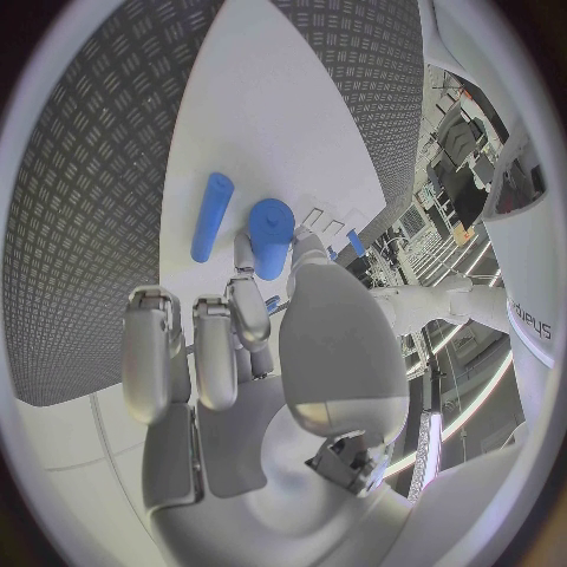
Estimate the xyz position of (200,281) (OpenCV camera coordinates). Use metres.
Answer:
(-0.080, -0.001, 0.153)

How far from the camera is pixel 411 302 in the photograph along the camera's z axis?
327 mm

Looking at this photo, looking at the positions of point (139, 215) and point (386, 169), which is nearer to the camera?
point (139, 215)

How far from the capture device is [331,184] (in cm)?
14.2

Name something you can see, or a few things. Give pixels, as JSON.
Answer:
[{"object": "cylinder", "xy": [269, 235]}]

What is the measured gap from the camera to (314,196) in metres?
0.143

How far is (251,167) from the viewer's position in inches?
3.48

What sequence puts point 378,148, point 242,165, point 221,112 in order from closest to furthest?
point 221,112 → point 242,165 → point 378,148

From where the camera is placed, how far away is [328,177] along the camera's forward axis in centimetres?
13.1

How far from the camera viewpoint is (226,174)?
0.084 meters

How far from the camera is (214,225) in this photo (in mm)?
81

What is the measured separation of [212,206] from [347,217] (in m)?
0.209

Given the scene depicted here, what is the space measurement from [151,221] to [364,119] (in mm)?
173

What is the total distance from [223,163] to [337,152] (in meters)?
0.094

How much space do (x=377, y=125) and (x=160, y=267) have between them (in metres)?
0.220

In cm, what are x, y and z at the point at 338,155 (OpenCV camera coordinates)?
(5.2, -8.8, 11.5)

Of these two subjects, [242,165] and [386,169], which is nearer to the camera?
[242,165]

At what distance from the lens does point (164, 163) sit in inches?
2.37
